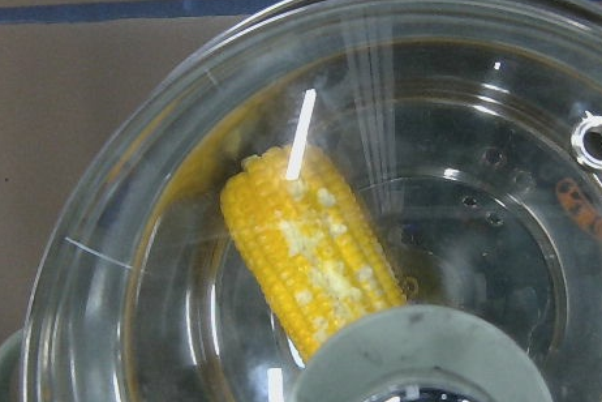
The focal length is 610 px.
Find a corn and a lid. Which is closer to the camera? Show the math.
Corn: pixel (305, 239), depth ~ 22.7 cm
Lid: pixel (519, 157), depth ~ 25.9 cm
Compare the depths: 22.7 < 25.9
Closer: corn
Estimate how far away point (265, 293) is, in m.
0.24
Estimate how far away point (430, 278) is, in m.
0.29
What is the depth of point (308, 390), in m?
0.16
